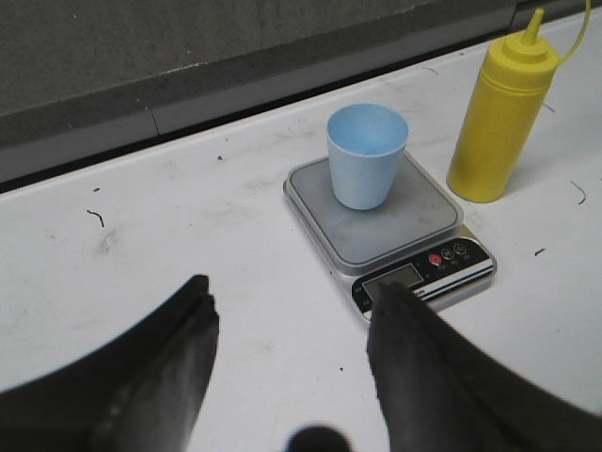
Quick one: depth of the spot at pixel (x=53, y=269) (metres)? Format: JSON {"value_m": 0.462}
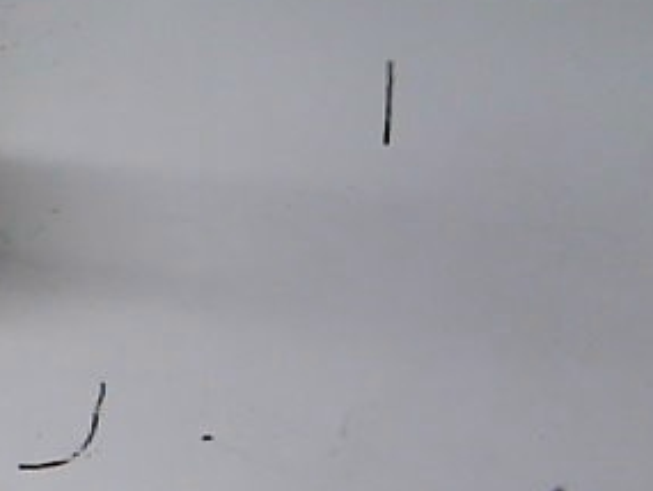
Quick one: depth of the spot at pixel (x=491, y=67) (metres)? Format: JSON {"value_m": 0.424}
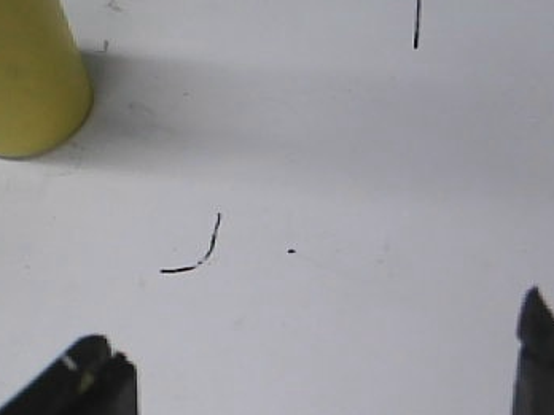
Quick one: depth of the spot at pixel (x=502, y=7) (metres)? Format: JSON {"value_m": 0.400}
